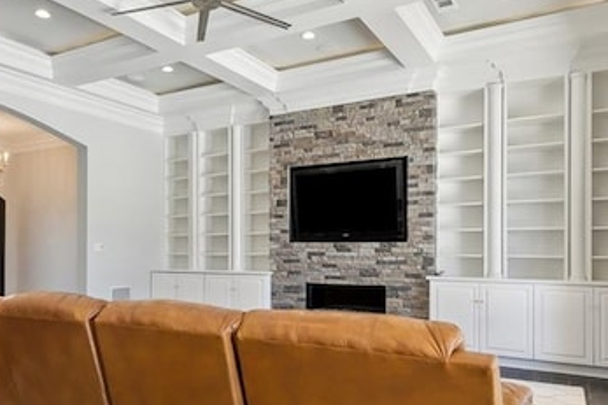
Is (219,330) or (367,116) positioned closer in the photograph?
(219,330)

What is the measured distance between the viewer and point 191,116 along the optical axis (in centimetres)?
733

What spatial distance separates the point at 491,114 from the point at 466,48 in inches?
27.4

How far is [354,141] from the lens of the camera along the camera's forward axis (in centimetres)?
625

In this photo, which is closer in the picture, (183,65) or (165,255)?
(183,65)

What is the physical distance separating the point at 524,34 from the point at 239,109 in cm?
340

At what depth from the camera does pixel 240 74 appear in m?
5.87

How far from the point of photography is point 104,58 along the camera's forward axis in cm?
539

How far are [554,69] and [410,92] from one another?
134 centimetres

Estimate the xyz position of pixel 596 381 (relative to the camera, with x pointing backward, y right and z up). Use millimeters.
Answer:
(-4777, 2532, -1575)

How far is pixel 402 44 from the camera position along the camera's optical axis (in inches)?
201

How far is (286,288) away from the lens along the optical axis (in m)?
6.45

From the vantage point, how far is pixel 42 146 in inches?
333

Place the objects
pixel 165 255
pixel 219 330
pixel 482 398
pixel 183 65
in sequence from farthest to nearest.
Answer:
pixel 165 255 > pixel 183 65 > pixel 219 330 > pixel 482 398

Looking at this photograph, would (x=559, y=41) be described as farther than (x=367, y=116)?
No

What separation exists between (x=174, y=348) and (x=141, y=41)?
341 cm

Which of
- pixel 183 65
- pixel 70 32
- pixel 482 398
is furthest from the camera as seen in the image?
pixel 183 65

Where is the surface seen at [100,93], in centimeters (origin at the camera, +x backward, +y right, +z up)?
(-648, -250, 131)

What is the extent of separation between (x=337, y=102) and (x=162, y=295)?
11.5 feet

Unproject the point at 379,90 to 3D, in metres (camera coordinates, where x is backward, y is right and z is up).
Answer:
(-6.11, 0.80, 1.21)

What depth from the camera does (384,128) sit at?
20.0 feet

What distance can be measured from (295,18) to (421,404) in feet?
11.2

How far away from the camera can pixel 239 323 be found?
2.11 m
